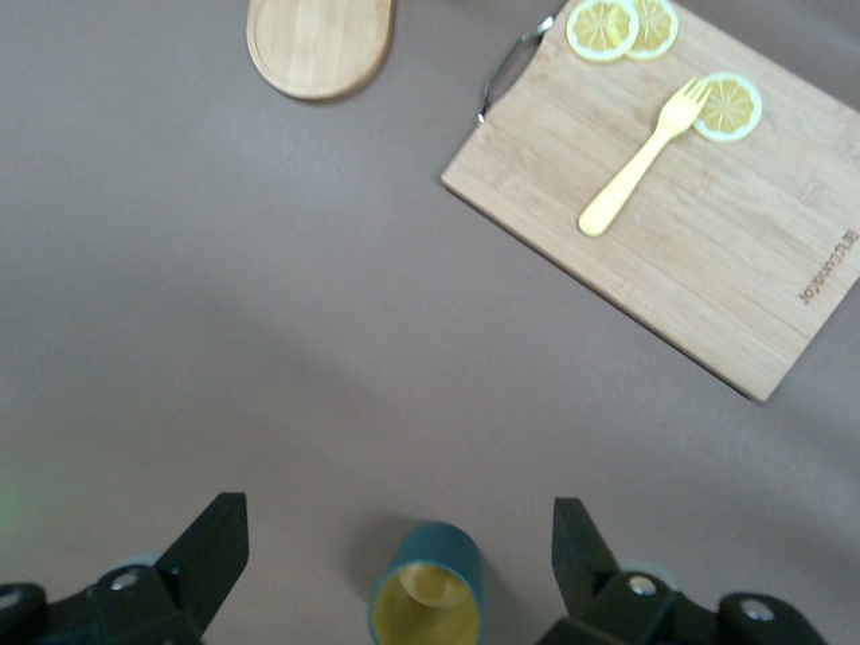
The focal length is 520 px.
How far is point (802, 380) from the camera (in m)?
0.429
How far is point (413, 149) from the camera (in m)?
0.477
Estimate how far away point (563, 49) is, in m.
0.450
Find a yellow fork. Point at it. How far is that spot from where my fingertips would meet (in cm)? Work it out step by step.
Where the fingertips would meet: pixel (401, 525), depth ≈ 16.4 cm
Yellow fork: pixel (681, 108), depth ≈ 42.7 cm
Forward = object depth − fingertip depth = 42.7 − 16.4 = 26.3 cm
Right of the fingertips ≈ 21.5 cm
Down from the fingertips ≈ -24.4 cm
Straight-line distance = √(forward² + right² + down²) = √(26.3² + 21.5² + (-24.4)²) = 41.8 cm
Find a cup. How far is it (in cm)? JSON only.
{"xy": [427, 597], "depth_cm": 45.6}
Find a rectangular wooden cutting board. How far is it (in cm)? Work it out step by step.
Position in the image: (730, 254)
Edge pixels: (602, 294), (766, 60)
Span in pixels = √((766 − 602)² + (294 − 60)²) = 286 px
Physical span ≈ 24.0 cm
Distance = focal length × physical span ÷ span in pixels = 520 × 24.0 ÷ 286 = 43.6 cm
